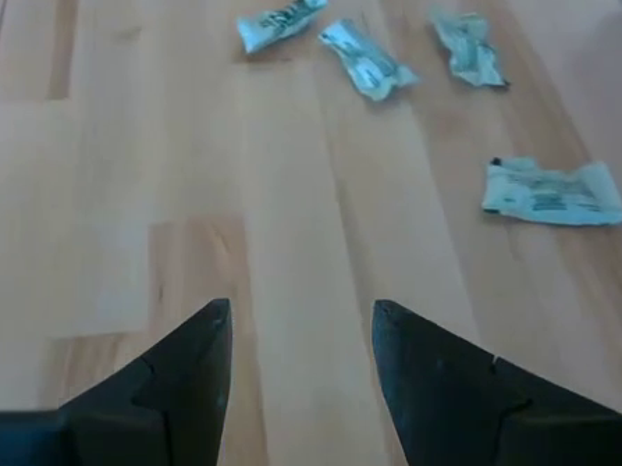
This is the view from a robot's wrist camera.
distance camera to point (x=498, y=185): 0.21 m
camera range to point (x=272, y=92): 0.23 m
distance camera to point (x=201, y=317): 0.09 m
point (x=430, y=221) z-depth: 0.21 m
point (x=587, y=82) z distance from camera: 0.25 m
